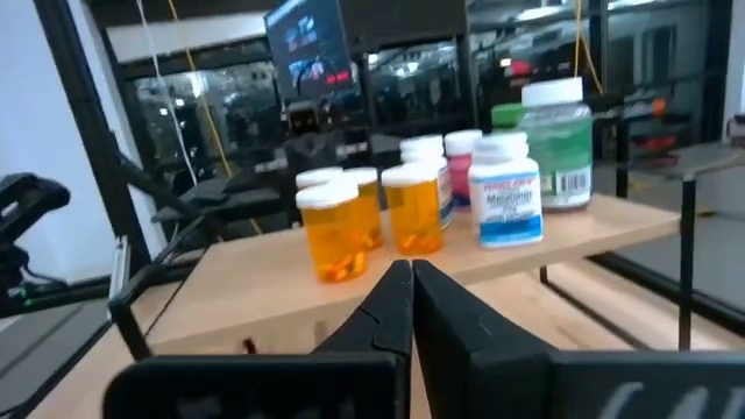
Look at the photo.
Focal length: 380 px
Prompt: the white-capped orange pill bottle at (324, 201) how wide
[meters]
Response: About 0.037 m.

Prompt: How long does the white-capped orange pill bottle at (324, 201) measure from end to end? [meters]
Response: About 0.072 m.

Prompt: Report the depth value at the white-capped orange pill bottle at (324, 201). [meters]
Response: About 0.256 m.

